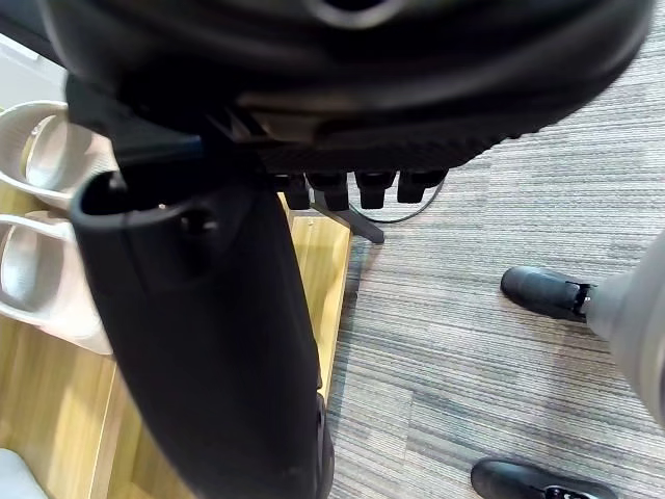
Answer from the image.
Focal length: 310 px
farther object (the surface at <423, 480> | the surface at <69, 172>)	surface at <423, 480>
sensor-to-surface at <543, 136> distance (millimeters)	536
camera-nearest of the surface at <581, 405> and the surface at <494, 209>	surface at <581, 405>
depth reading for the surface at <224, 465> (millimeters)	56
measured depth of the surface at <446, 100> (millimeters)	46
